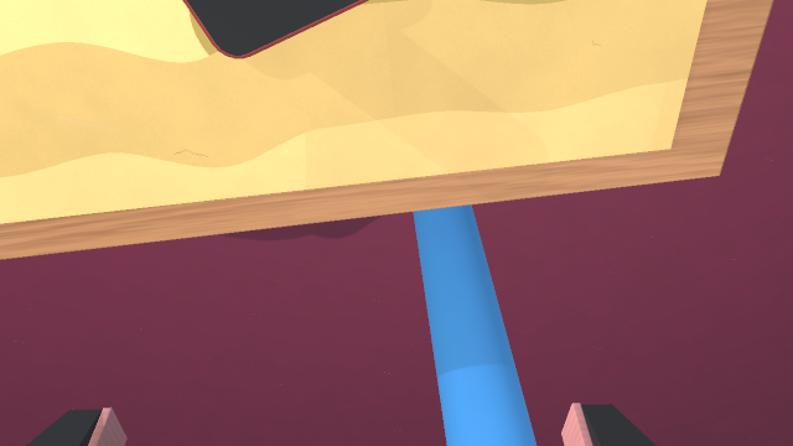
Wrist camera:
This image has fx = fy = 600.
In this image, how far are the gripper's fingertips from the surface at [134, 196]?
a) 9.5 cm
b) 86.6 cm
c) 19.9 cm
d) 41.5 cm
c
Advance the TCP 9 cm along its approach direction: would it remain short of the surface at [576, 81]?
a) No
b) Yes
b
Find the left/right offset of the surface at [506, 53] relative to the tips of the gripper.
a) left 5.7 cm
b) right 5.7 cm
b
How far forward must the end effector still travel before its fingertips come level with the surface at [506, 53]?
a) 4.9 cm
b) 8.9 cm
c) 16.3 cm
c
